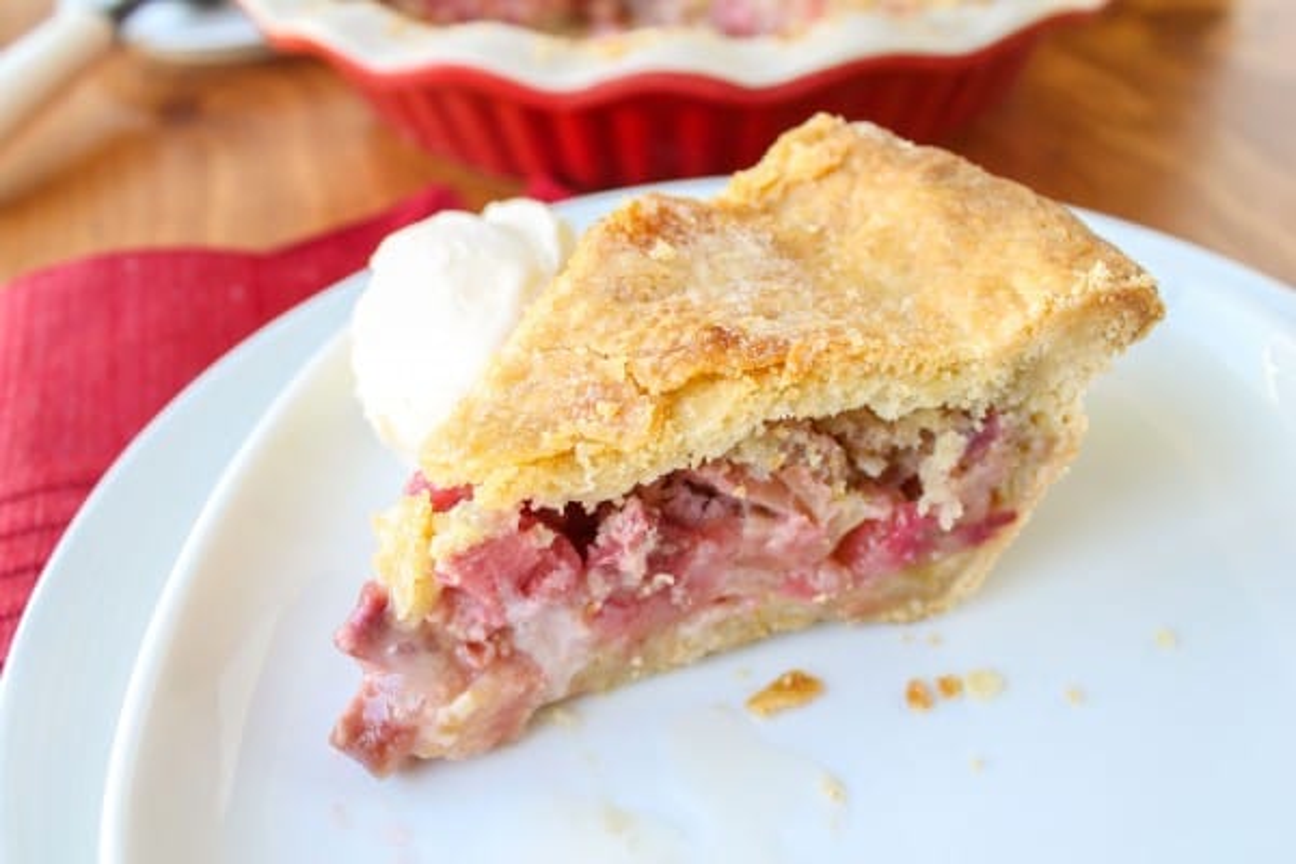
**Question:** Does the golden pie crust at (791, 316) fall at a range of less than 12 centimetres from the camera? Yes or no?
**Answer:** no

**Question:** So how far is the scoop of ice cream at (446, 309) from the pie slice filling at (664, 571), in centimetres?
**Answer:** It comes to 5.0 centimetres.

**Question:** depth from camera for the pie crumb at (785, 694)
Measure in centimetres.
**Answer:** 30.9 centimetres.

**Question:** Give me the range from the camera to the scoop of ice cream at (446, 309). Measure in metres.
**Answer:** Somewhere near 0.320 metres.

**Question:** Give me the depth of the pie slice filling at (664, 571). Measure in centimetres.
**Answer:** 31.1 centimetres or so.

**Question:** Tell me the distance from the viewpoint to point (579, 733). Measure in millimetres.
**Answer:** Looks like 307 millimetres.

